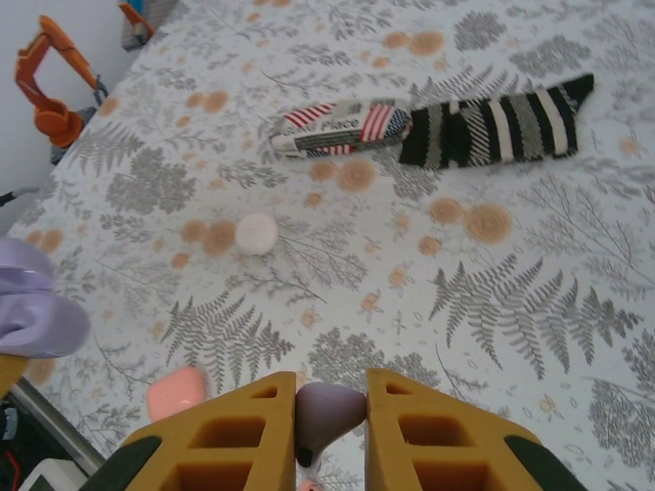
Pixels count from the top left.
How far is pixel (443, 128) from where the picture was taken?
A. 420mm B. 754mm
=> A
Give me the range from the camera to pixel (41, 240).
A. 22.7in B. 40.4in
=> A
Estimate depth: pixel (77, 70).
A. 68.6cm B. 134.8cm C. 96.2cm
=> A
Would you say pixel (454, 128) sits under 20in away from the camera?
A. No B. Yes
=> B
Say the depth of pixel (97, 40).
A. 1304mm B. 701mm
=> B
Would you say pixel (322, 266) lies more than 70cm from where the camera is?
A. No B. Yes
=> A
